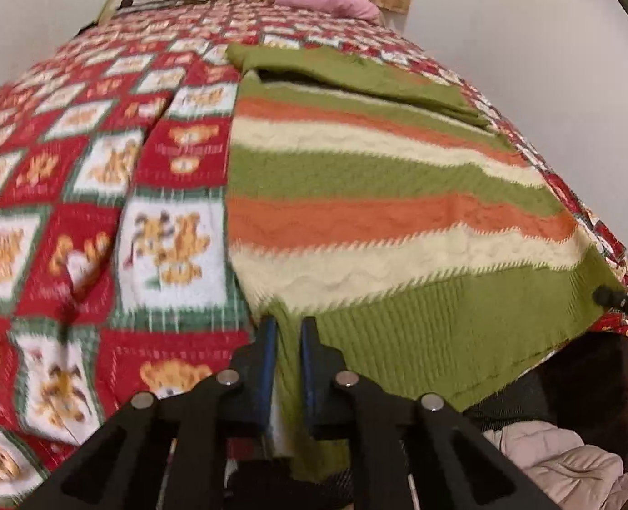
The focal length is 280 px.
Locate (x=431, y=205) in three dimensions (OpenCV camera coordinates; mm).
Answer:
(91, -37, 198)

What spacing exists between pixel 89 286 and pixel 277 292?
0.382 feet

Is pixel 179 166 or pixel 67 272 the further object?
pixel 179 166

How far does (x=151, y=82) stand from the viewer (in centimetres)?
27.1

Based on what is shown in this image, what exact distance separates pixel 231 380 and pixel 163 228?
112mm

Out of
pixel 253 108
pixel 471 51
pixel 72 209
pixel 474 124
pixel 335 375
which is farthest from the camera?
pixel 471 51

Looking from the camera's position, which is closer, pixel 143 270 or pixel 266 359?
pixel 266 359

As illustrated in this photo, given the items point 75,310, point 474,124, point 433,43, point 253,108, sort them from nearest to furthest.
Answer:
point 75,310 → point 253,108 → point 474,124 → point 433,43

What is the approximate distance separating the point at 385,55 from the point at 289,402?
72.3 cm

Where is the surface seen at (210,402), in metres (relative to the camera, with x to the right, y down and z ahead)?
(-0.027, 0.040, 0.064)

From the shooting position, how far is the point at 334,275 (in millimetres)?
151

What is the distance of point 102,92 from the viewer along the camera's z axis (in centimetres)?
24.5

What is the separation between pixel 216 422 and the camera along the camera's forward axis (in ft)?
0.19

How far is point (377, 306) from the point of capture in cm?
14.6

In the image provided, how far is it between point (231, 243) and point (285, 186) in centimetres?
5.5

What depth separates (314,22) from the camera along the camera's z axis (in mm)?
690

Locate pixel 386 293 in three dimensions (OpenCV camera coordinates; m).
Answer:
(0.040, 0.021, 0.151)

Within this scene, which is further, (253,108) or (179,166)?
(253,108)

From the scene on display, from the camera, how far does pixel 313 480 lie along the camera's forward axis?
0.318 feet

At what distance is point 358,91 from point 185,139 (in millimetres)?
219

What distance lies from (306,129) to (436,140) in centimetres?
15.6

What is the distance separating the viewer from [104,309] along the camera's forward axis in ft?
0.40

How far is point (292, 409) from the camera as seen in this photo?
106 mm
